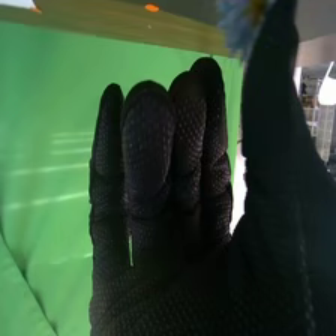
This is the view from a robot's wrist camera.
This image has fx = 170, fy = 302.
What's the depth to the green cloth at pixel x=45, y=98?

About 94.3 cm.

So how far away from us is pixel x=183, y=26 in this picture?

Approximately 27.7 cm.

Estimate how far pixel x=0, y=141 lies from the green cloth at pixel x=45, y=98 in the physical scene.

Looks like 24.2 cm.

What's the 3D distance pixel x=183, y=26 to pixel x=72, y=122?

Best guess: 95.7 cm.

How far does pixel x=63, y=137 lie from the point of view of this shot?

Estimated at 100.4 cm.

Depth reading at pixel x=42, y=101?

The camera is 93.7 cm from pixel x=42, y=101.

